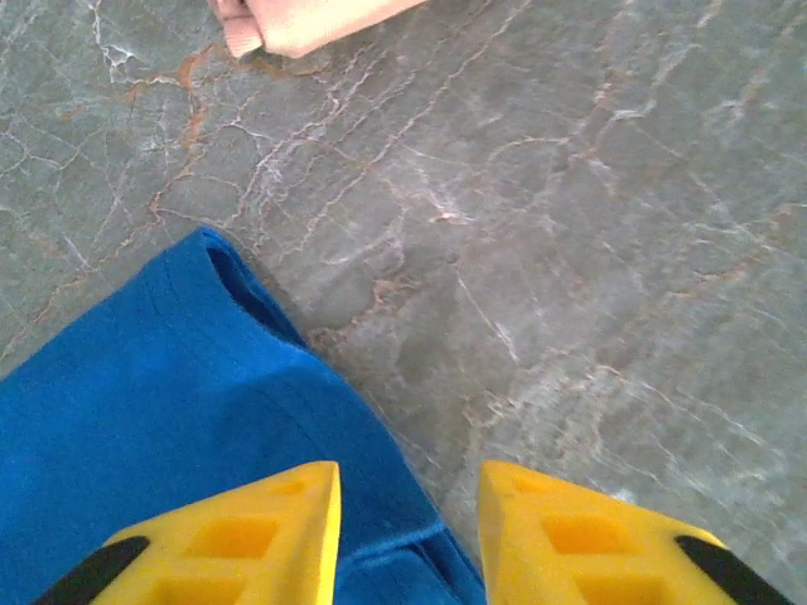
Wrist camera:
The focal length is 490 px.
how much distance between gripper fingers and the blue t-shirt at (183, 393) Answer: 7.3 centimeters
